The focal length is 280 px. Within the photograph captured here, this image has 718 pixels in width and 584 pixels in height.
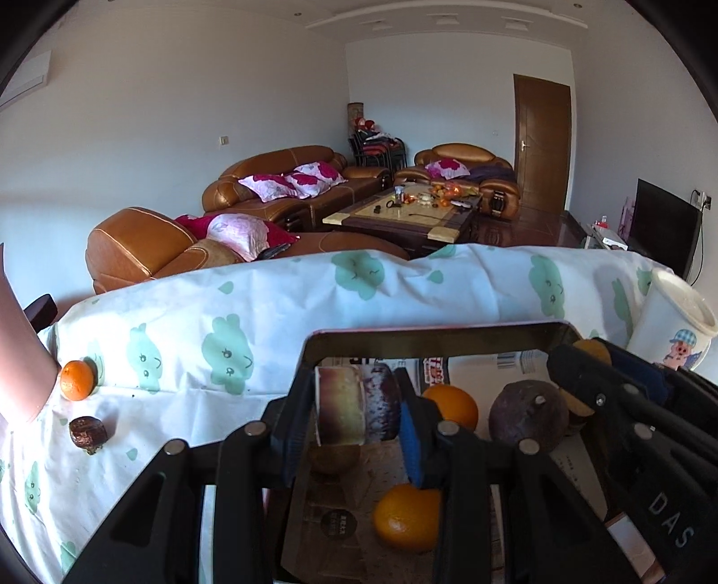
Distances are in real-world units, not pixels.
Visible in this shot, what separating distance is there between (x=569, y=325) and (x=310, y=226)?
2162 mm

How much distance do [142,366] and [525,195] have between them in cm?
455.3

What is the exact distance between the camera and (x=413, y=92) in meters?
3.141

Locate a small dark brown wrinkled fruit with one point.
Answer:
(88, 433)

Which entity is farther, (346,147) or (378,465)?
(346,147)

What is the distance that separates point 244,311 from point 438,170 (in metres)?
3.449

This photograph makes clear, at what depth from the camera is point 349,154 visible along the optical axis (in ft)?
12.696

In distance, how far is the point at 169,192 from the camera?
6.097 feet

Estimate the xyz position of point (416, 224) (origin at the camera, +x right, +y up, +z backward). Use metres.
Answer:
(0.353, 0.448, -1.413)

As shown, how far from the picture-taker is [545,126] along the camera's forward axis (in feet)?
8.388

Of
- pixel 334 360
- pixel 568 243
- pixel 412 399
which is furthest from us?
pixel 568 243

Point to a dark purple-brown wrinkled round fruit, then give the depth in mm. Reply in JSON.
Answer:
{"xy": [527, 415], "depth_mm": 112}

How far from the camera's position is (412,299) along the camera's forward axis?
0.649ft

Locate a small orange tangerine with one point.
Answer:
(76, 380)

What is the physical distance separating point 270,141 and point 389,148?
5.565 feet

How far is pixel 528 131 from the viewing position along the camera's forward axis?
2.749 m

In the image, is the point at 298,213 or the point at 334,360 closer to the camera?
the point at 334,360

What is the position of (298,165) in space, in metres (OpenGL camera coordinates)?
(-0.582, 1.555, -2.708)

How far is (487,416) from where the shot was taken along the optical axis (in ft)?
0.526

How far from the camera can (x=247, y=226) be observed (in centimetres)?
118.2
